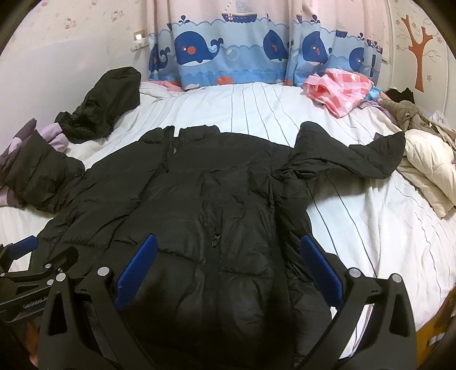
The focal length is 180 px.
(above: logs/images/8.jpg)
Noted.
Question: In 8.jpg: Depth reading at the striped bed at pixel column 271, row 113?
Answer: 60.2 cm.

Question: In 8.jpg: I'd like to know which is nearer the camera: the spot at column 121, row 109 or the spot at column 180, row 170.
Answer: The spot at column 180, row 170.

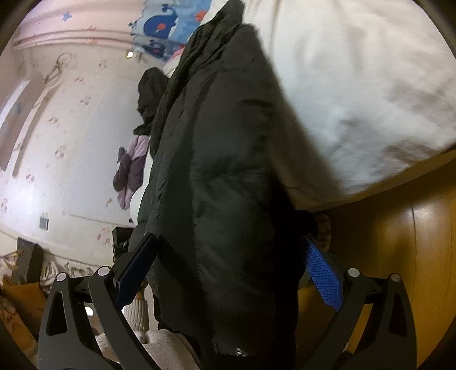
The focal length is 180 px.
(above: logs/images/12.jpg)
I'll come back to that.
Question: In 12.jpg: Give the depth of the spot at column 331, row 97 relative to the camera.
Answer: 9.3 cm.

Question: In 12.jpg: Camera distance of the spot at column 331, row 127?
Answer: 10.6 cm.

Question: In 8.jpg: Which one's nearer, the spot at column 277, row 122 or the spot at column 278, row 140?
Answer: The spot at column 278, row 140.

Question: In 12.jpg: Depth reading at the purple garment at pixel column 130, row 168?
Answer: 82.0 cm.

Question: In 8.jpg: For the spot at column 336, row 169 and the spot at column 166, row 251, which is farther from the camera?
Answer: The spot at column 336, row 169.

